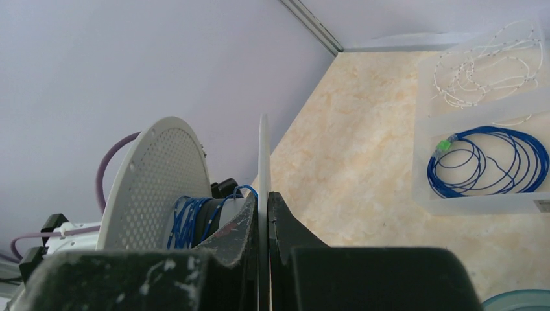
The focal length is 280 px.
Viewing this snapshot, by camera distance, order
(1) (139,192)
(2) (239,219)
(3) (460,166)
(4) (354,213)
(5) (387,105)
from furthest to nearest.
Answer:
(5) (387,105) > (4) (354,213) > (3) (460,166) > (1) (139,192) > (2) (239,219)

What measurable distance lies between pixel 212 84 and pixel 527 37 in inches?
27.16

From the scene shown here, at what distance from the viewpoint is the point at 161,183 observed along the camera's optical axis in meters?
0.172

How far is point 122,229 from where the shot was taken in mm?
134

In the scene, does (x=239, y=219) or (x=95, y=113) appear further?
(x=95, y=113)

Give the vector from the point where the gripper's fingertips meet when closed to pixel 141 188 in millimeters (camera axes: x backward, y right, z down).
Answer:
(-1, -68, -4)

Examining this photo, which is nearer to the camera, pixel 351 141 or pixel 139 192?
pixel 139 192

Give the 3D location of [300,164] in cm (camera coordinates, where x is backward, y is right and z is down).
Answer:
(-75.7, 6.9, 2.0)

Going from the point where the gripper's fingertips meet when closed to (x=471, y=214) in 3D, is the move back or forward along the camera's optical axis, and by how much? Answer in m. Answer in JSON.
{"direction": "forward", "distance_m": 0.243}

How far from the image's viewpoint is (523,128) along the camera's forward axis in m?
0.392

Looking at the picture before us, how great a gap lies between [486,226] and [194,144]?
0.397 m

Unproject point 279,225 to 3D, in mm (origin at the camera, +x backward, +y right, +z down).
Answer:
(-95, 2, 23)

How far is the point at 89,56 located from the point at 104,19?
9.6 cm

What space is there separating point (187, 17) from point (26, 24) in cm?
35.0

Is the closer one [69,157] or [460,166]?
[460,166]

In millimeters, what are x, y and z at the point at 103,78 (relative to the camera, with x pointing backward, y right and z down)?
(-703, -434, -199)

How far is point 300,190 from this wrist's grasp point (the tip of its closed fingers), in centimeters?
56.6

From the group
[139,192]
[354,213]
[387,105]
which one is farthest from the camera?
[387,105]

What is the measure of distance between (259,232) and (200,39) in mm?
784

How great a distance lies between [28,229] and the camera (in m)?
0.738

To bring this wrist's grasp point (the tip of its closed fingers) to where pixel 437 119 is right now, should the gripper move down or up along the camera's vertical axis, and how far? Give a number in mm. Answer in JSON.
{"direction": "up", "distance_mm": 83}

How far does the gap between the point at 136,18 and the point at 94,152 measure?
14.41 inches

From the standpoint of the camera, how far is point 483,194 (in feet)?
1.274

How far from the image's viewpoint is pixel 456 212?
0.400 metres

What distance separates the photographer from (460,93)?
48.5 cm

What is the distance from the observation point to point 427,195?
1.442 ft

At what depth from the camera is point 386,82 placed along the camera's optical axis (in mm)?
655
